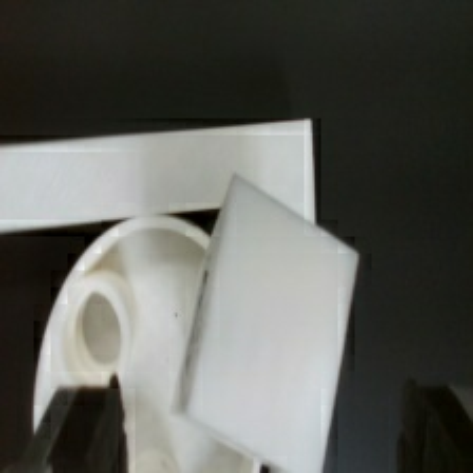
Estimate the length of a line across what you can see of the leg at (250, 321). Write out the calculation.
Real span ≈ 3.6 cm
Endpoints: (199, 310), (343, 343)
Apparent span = √((343 - 199)² + (343 - 310)²) = 148 px
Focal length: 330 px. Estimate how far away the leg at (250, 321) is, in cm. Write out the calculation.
Distance from the camera = focal length · real span / apparent span = 330 · 3.6 / 148 = 8.0 cm
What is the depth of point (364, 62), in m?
0.183
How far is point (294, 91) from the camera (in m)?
0.179
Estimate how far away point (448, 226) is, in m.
0.190
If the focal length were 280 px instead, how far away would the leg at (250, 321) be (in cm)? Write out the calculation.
Distance from the camera = focal length · real span / apparent span = 280 · 3.6 / 148 = 6.8 cm
